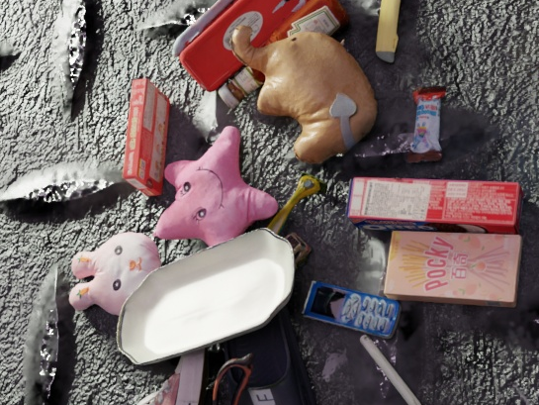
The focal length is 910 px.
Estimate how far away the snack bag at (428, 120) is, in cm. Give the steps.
Opposite edges: (428, 87), (424, 161)
Physical size: about 9.6 cm
Size in pixels = sqrt((428 - 424)^2 + (161 - 87)^2) = 74 px
Depth = focal length * physical size / size in pixels = 910 * 9.6 / 74 = 118.1 cm
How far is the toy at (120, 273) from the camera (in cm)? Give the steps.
Opposite edges: (70, 265), (161, 265)
Physical size: about 12.9 cm
Size in pixels = 161 - 70 = 91 px
Depth = focal length * physical size / size in pixels = 910 * 12.9 / 91 = 129.0 cm
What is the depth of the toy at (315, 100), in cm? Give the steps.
Opposite edges: (241, 25), (343, 152)
Physical size: about 21.7 cm
Size in pixels = sqrt((343 - 241)^2 + (152 - 25)^2) = 163 px
Depth = focal length * physical size / size in pixels = 910 * 21.7 / 163 = 121.1 cm
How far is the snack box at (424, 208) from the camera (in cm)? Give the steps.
Opposite edges: (348, 203), (520, 207)
Physical size: about 21.4 cm
Size in pixels = sqrt((520 - 348)^2 + (207 - 203)^2) = 172 px
Depth = focal length * physical size / size in pixels = 910 * 21.4 / 172 = 113.2 cm
